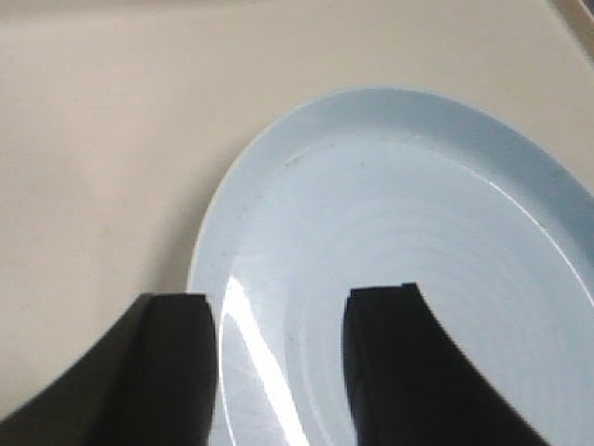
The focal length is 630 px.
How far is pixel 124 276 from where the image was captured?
18.6 centimetres

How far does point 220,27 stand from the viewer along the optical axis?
241 mm

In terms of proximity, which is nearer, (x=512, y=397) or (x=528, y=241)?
(x=512, y=397)

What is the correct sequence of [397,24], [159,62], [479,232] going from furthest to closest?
1. [397,24]
2. [479,232]
3. [159,62]

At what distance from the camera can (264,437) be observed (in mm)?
181

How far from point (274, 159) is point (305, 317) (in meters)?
0.054

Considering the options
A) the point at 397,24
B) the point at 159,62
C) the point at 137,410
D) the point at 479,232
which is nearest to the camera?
the point at 137,410

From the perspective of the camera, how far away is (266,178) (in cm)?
21.2

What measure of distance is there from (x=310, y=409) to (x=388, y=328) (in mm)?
106

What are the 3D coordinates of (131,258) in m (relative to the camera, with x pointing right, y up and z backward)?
(-0.049, -0.010, -0.188)

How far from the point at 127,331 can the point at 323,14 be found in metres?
0.211

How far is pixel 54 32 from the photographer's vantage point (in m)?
0.209

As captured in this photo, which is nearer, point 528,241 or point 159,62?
point 159,62

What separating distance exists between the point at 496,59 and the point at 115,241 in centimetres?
21.9

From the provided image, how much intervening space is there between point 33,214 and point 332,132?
0.107 metres

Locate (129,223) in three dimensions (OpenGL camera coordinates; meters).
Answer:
(-0.051, 0.000, -0.192)

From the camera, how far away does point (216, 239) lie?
0.191 m

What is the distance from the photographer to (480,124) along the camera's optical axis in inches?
10.05

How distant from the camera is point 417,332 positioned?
9.1 centimetres

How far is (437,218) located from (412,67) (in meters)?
0.080

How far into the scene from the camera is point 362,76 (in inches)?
10.55

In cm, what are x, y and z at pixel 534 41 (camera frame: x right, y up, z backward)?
(12.8, 9.8, -33.8)

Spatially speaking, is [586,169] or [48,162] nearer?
[48,162]
